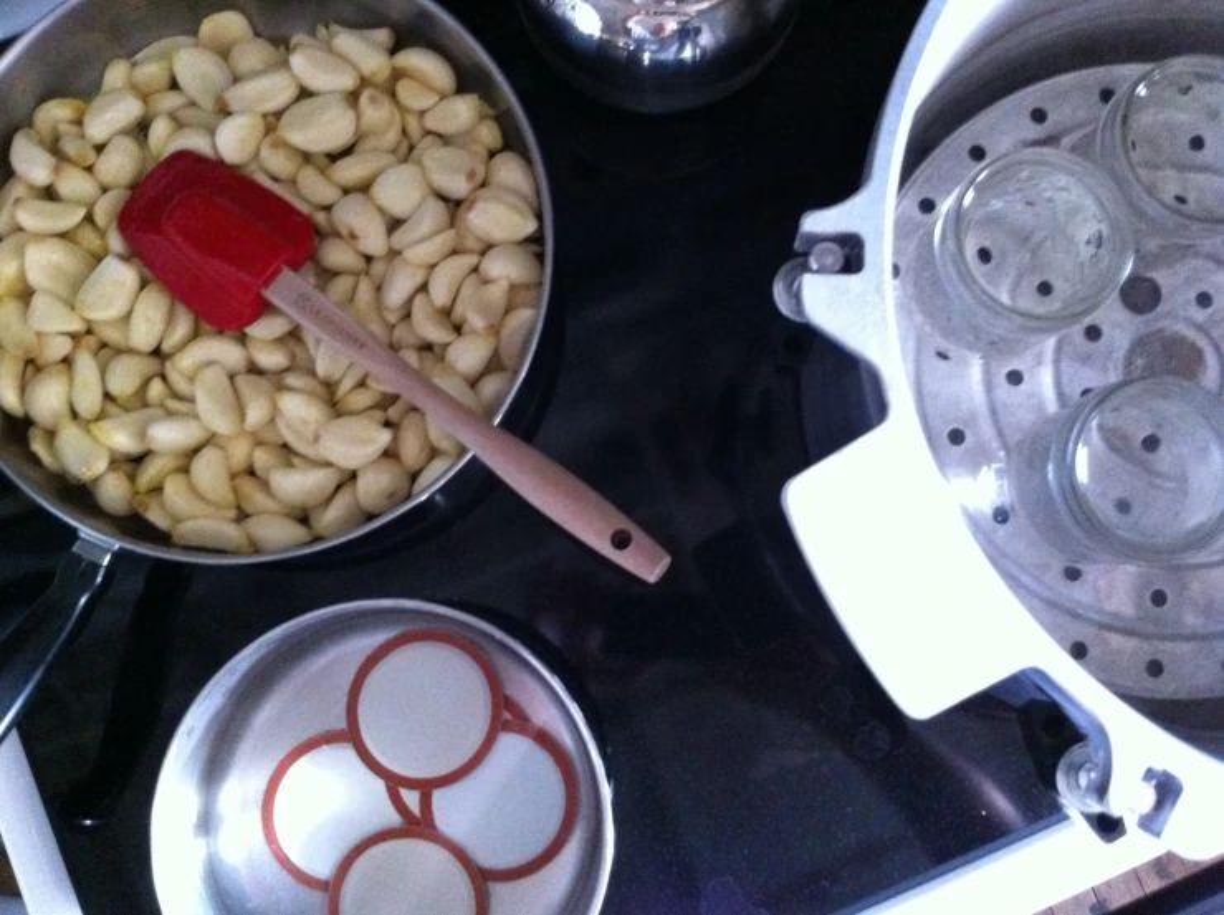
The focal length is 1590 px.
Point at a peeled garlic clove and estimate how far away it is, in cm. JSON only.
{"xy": [212, 535], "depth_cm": 63.3}
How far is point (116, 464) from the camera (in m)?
0.650
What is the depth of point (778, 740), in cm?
64.4
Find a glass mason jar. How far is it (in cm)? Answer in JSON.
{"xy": [1026, 252], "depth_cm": 64.0}
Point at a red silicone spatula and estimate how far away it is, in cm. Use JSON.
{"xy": [263, 262], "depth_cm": 62.8}
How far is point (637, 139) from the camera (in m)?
0.682
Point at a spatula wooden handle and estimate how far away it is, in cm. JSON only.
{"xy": [478, 435], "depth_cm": 60.2}
